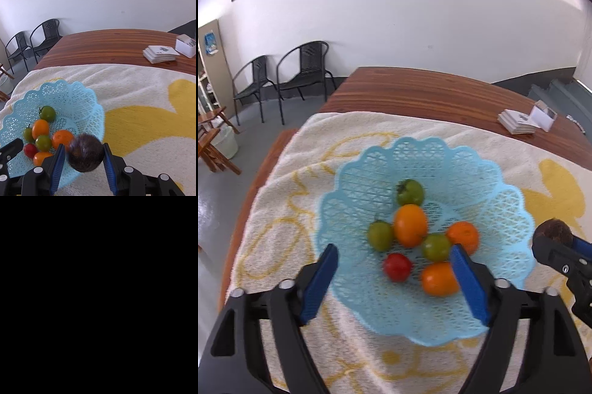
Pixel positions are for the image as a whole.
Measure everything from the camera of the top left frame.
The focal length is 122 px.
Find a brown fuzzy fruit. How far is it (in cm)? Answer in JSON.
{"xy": [86, 155], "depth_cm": 10.2}
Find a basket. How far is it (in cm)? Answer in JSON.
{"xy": [65, 96], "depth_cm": 25.3}
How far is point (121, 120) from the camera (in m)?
0.218
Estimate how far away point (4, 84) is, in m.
1.700
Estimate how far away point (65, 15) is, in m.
1.423
